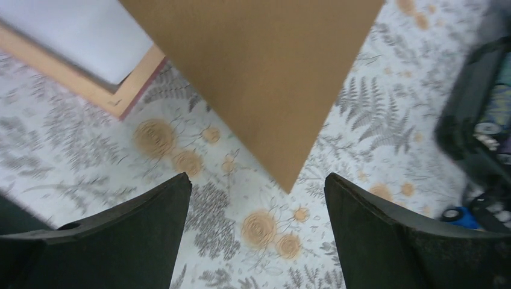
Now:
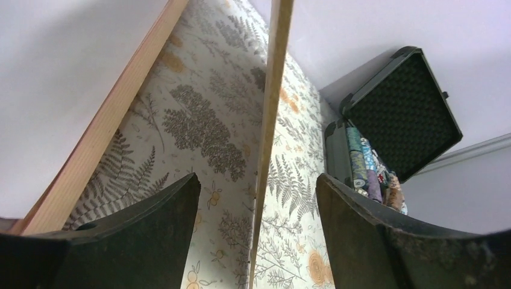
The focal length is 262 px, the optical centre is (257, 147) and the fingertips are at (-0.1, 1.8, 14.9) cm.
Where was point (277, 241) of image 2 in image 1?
[331, 159]
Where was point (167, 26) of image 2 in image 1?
out of view
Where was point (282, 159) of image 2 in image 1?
[371, 83]
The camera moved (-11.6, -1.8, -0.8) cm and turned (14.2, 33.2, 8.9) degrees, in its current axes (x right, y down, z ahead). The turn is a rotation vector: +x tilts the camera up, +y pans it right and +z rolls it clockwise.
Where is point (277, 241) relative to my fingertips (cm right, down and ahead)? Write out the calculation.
Same point in image 1: (331, 159)
Lens distortion: small
Corrected for the turn = (331, 159) rotated by (-14.2, -33.2, -8.9) degrees = (181, 228)
Disparity in x = 181 - 277 = -96 px
Pixels from centre = 181 - 257 = -76 px
Depth = (focal length × move right - pixels from centre × move ahead) / disparity = (262 × (-11.6) - (-76) × (-0.8)) / (-96) = (-3039.2 - 60.8) / (-96) = -3100 / (-96) = 32.3 cm
Right of the camera = (x - centre x) × depth / focal length = (277 - 257) × 32.3 / 262 = 2.5 cm
Down from the camera = (y - centre y) × depth / focal length = (241 - 147) × 32.3 / 262 = 11.6 cm
From the fingertips = (right, down, depth) - fingertips = (2.5, 11.6, 32.3) - (-0.1, 1.8, 14.9) = (2.6, 9.8, 17.4) cm
Between the fingers? no
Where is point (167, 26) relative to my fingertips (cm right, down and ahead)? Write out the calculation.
Same point in image 1: out of view, so can't triangulate
Depth by eye ≈ 29.3 cm
Right of the camera ≈ -10.3 cm
Down from the camera ≈ -13.7 cm
From the fingertips = (right, down, depth) - fingertips = (-10.3, -13.7, 29.3) - (-0.1, 1.8, 14.9) = (-10.2, -15.5, 14.4) cm
Between the fingers? no
